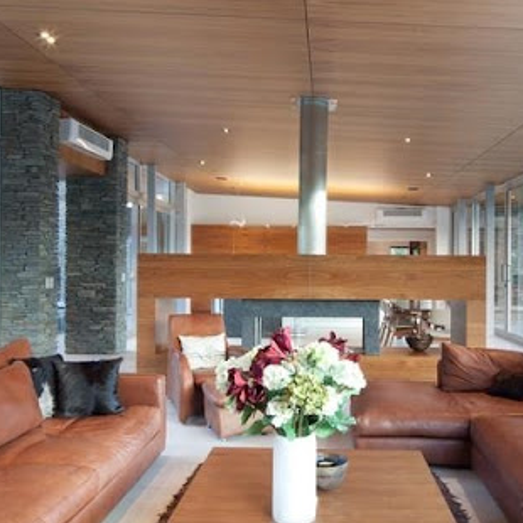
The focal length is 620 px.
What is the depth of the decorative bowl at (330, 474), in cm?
254.1
